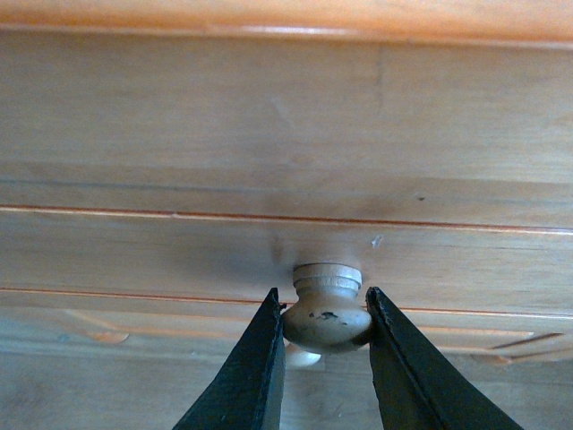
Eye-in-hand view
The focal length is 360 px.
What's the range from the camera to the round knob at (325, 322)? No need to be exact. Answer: Somewhere near 8 cm.
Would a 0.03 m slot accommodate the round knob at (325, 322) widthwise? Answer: yes
